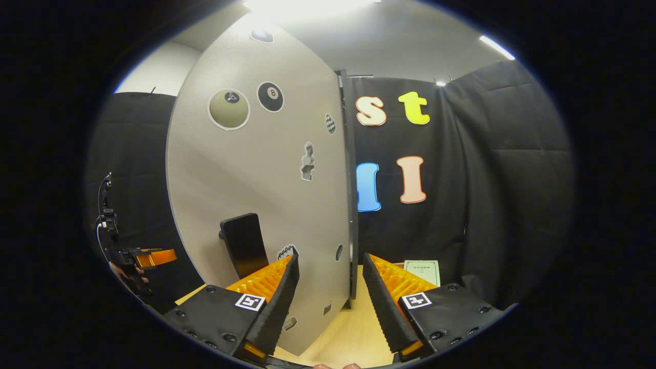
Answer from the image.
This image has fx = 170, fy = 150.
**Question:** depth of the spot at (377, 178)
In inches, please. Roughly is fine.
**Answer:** 14 in

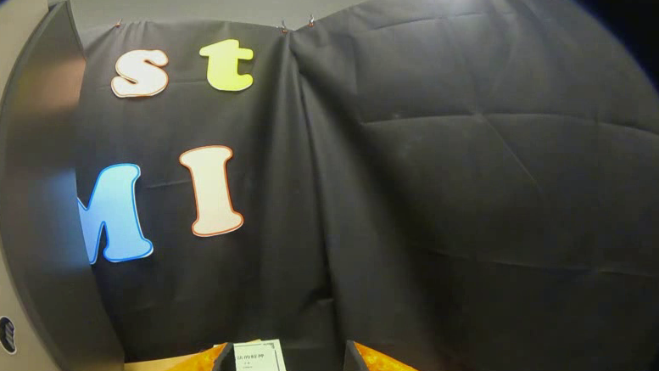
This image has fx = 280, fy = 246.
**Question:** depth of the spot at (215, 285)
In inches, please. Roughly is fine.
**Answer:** 11 in

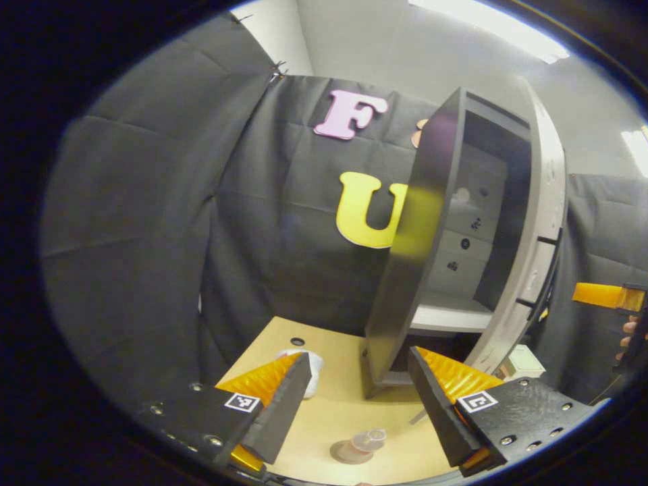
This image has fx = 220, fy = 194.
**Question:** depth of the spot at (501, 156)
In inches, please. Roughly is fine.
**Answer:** 21 in

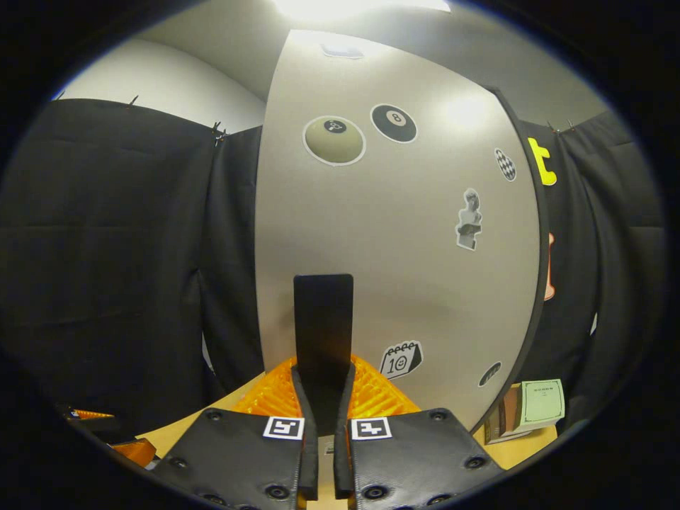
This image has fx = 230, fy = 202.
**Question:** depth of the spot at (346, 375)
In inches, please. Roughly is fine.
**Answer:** 4 in

